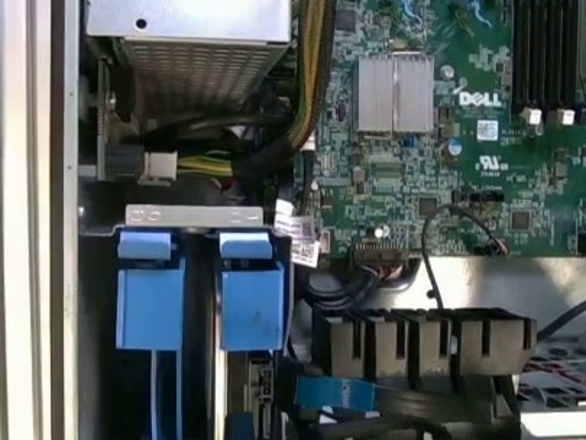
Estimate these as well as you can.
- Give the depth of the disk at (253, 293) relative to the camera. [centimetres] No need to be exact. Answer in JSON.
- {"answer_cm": 19}
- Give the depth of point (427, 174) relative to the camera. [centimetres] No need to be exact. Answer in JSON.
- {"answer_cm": 34}
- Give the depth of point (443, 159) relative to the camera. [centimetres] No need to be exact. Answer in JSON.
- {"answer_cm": 34}
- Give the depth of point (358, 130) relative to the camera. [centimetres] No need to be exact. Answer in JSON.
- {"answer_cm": 32}
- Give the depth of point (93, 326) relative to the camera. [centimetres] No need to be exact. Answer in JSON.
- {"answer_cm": 18}
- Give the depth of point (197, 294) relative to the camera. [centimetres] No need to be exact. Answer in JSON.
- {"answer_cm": 20}
